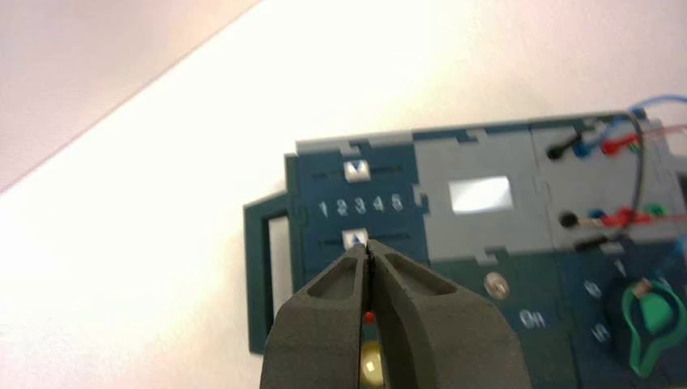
**Question:** Please report the distance between the lens and the surface at [423, 327].
**Answer:** 7.4 centimeters.

**Question:** I want to know how far the surface at [465, 357] is from the camera.
**Answer:** 6.9 centimeters.

**Question:** What's the depth to the surface at [275, 367]?
**Answer:** 6.9 centimeters.

